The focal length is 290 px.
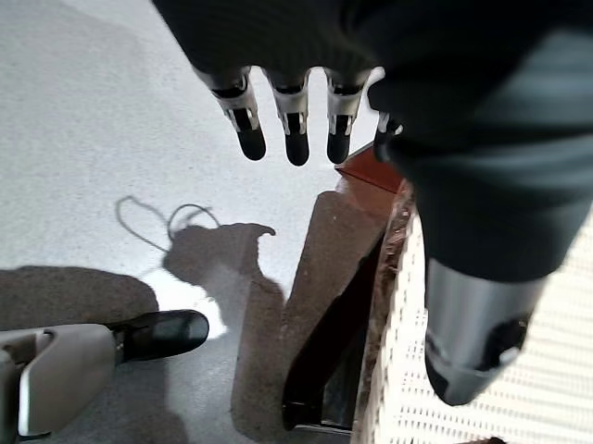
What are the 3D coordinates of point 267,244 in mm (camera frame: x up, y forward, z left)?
(-12, 568, 70)

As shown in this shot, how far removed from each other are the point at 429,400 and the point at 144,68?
2.247 ft

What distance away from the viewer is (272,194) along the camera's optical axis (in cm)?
58.7

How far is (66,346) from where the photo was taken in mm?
263

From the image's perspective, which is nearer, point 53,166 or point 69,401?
point 69,401

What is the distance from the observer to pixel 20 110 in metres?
0.477

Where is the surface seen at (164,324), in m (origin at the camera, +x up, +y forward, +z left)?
(-0.139, 0.468, 0.223)

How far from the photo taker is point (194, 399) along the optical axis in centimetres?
49.2

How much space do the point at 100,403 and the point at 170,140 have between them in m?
0.457

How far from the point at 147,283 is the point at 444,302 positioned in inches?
20.56

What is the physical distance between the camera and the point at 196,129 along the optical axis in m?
0.562

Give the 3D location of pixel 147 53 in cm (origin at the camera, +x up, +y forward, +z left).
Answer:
(35.7, 55.9, 29.8)

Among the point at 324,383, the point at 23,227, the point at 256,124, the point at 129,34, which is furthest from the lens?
the point at 129,34

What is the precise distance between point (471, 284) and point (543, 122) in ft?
0.115

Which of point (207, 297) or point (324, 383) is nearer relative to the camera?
point (324, 383)

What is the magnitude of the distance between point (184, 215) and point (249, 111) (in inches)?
17.03

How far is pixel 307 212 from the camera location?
60.5 cm

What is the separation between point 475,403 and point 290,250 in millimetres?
391

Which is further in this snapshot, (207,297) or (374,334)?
(207,297)

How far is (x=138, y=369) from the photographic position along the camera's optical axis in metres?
0.474

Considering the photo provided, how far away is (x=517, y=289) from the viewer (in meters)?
0.063

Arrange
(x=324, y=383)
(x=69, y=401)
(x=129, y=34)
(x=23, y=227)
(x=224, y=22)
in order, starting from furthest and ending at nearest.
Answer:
(x=129, y=34) → (x=23, y=227) → (x=324, y=383) → (x=69, y=401) → (x=224, y=22)

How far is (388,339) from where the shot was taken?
0.182m
